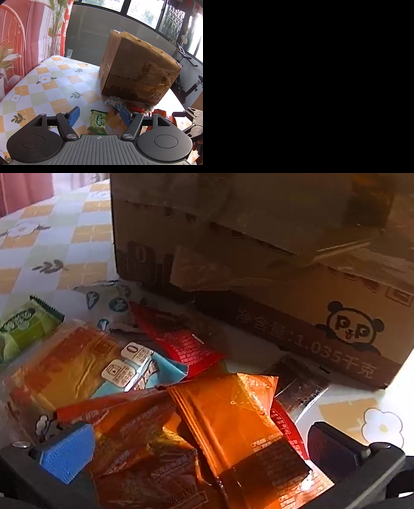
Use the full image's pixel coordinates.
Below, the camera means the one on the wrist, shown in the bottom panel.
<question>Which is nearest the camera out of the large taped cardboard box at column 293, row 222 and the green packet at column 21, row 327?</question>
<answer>The large taped cardboard box.</answer>
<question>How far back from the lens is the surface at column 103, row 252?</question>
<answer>395 millimeters.</answer>
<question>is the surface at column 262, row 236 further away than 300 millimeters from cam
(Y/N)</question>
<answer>N.</answer>
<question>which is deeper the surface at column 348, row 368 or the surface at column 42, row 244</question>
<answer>The surface at column 42, row 244.</answer>
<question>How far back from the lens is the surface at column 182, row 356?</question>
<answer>246 millimeters.</answer>
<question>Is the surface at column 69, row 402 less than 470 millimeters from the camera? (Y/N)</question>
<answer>Y.</answer>
